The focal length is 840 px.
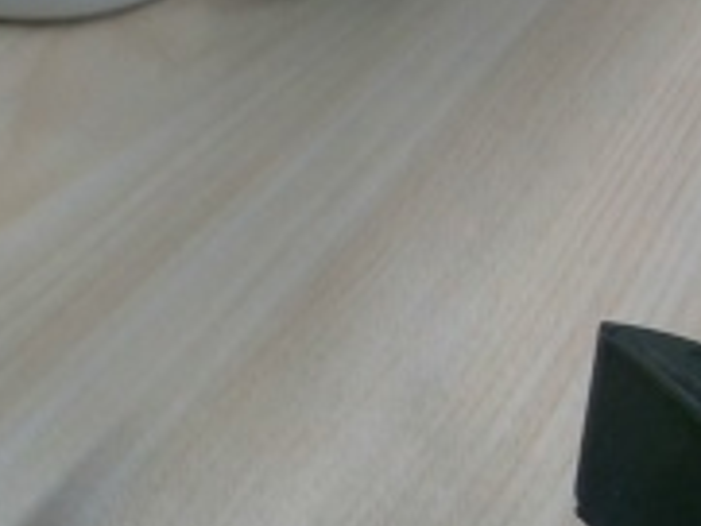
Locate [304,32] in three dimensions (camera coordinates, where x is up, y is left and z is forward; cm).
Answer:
(5.0, 1.1, 18.7)

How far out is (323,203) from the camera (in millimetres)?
158

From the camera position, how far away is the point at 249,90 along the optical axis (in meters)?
0.174

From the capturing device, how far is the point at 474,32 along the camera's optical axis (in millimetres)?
195

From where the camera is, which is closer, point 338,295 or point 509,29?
point 338,295

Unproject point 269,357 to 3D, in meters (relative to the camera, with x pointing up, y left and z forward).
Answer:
(-0.015, 0.013, 0.135)

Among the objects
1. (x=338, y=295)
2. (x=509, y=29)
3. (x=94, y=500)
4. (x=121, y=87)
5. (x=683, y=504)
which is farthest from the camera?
(x=509, y=29)

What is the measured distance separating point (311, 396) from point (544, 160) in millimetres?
71

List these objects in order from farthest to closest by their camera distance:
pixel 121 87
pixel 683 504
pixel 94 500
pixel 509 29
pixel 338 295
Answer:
pixel 509 29, pixel 121 87, pixel 338 295, pixel 94 500, pixel 683 504

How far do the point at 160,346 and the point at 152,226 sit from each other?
25mm

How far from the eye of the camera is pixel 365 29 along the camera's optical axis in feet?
0.625

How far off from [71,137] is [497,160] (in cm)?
8.3

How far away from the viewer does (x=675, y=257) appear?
0.531 ft

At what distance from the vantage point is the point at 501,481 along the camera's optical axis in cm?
12.9

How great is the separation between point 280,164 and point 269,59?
31 mm

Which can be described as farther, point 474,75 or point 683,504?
point 474,75

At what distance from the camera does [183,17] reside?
7.29 inches

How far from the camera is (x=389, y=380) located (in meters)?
0.137

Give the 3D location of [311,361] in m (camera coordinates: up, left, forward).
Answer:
(-0.016, 0.007, 0.136)

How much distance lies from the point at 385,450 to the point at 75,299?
5.6cm

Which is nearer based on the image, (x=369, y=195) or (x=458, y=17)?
(x=369, y=195)

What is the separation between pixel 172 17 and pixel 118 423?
0.099 m

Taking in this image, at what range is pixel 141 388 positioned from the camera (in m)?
0.129
